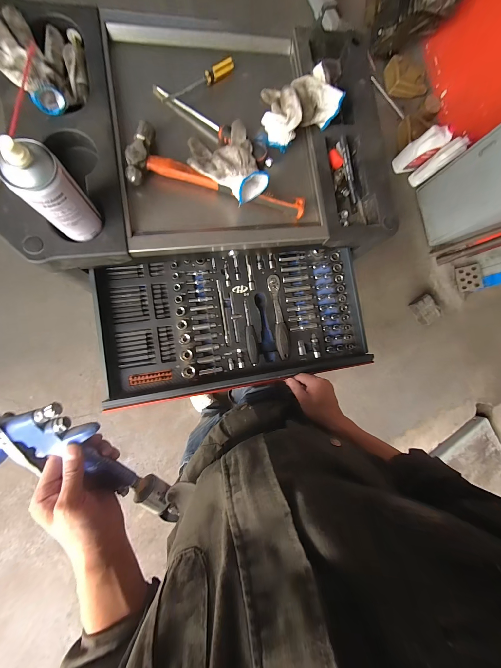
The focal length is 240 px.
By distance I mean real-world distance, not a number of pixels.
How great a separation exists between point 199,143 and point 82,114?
7.77 inches

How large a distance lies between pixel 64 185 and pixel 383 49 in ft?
7.87

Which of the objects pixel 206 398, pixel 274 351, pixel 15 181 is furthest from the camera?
pixel 206 398

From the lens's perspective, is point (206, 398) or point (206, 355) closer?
point (206, 355)

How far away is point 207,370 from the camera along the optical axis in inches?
20.55

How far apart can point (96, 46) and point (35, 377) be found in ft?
4.65

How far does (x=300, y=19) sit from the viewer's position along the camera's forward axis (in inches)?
61.46

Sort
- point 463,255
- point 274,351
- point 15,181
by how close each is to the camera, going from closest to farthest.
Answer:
point 15,181 → point 274,351 → point 463,255

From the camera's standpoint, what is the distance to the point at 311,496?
23.5 cm

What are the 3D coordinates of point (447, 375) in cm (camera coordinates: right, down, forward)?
(130.3, 27.5, 159.1)

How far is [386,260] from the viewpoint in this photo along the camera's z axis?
5.425 feet

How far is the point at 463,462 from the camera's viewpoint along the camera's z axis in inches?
63.04

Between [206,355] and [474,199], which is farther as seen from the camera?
[474,199]

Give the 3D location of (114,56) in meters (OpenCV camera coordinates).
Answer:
(-0.251, -0.511, 0.442)

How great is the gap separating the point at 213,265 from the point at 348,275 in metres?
0.32

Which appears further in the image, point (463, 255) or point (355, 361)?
point (463, 255)

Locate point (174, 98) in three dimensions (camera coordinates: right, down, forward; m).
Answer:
(-0.142, -0.441, 0.448)

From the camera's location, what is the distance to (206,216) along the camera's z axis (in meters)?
0.46

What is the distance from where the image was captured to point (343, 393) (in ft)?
5.03

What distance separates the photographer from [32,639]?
1.19 metres

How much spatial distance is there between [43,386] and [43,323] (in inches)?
13.51

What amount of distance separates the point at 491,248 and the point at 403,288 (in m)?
0.52

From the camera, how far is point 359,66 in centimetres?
51.4
